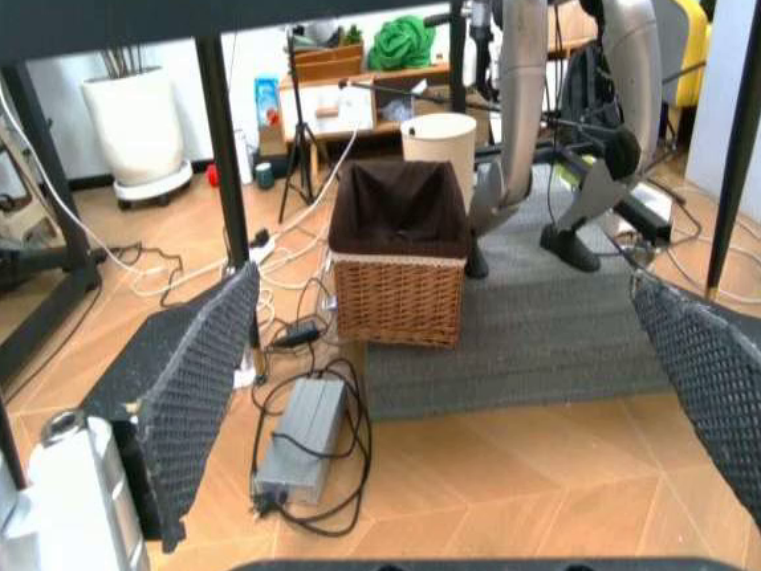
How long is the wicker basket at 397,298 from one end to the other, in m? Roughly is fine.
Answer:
It measures roughly 0.29 meters.
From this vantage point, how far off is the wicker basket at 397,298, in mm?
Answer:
It's about 1012 millimeters away.
